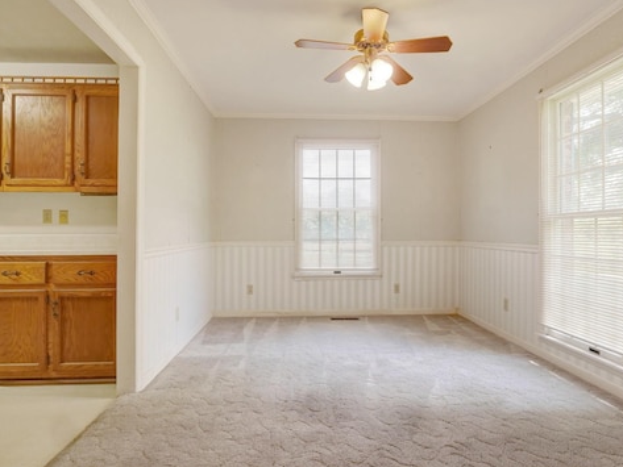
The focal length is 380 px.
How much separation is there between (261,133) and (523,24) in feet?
10.2

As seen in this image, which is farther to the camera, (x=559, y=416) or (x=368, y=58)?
(x=368, y=58)

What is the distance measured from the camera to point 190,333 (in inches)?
151

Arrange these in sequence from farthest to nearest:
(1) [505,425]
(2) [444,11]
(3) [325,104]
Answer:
(3) [325,104] > (2) [444,11] > (1) [505,425]

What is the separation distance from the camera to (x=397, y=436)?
6.56ft

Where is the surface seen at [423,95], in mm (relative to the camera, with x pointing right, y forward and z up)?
(1251, 4210, 1541)

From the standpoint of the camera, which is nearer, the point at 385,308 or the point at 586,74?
the point at 586,74

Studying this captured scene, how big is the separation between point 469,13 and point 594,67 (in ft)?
3.16

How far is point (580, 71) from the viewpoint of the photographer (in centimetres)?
280

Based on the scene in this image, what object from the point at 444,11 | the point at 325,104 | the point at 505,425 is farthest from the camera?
the point at 325,104

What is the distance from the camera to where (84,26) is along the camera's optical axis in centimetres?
208

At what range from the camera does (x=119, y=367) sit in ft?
8.40

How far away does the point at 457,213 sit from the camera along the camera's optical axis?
5062 mm

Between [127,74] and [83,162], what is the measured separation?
0.83 meters

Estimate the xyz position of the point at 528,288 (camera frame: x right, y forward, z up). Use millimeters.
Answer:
(2028, 3503, -517)

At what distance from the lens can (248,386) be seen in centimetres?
269

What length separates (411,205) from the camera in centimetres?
504

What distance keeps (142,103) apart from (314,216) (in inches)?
108

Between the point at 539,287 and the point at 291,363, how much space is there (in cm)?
227

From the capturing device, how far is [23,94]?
292 centimetres

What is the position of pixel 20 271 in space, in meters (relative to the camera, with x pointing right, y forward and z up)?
(-2.06, 2.71, -0.27)

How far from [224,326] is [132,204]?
7.39 feet

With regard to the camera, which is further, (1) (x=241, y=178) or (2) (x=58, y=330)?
(1) (x=241, y=178)
